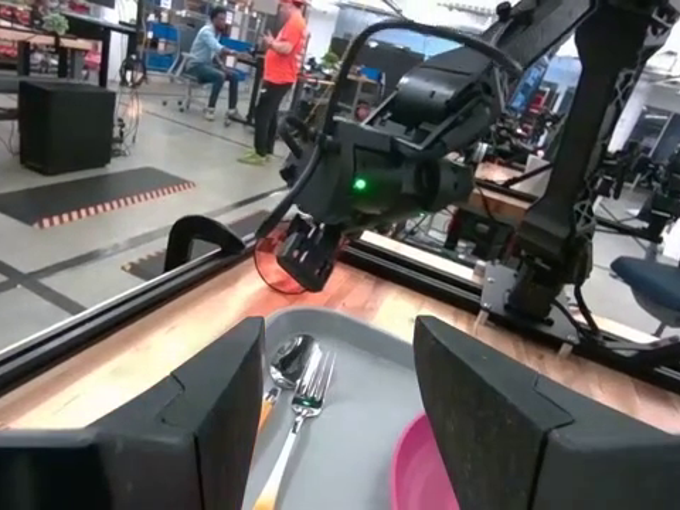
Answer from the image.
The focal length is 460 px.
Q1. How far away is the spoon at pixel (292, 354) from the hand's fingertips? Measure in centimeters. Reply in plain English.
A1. Straight-line range from the fingertips to the spoon at pixel (292, 354): 32cm.

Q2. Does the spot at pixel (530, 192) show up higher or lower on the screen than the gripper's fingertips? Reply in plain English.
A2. The spot at pixel (530, 192) is higher in the frame.

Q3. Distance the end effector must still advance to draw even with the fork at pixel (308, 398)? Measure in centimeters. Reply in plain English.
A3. The fingertips would draw even with the fork at pixel (308, 398) after a forward move of 22cm.

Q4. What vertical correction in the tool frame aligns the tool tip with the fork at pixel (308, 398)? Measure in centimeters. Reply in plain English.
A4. The gripper's vertical error to the fork at pixel (308, 398), expressed in its own frame, is 18cm down.

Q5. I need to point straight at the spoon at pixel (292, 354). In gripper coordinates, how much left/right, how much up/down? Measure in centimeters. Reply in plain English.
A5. To center the spoon at pixel (292, 354) on the tool axis, the gripper moves 2cm to the left and 17cm down.

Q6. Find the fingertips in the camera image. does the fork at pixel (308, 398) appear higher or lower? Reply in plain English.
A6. The fork at pixel (308, 398) is lower in the camera image.

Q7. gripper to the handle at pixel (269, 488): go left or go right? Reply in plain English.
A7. Aligning the TCP with the handle at pixel (269, 488) requires a shift to the left.

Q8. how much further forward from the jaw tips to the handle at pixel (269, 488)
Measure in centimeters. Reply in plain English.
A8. For the fingertips to be even with the handle at pixel (269, 488), the arm must advance 13cm.

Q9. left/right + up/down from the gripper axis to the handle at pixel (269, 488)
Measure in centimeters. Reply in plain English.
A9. To line the gripper up with the handle at pixel (269, 488) in its own frame, it should move 3cm to the left and 19cm down.

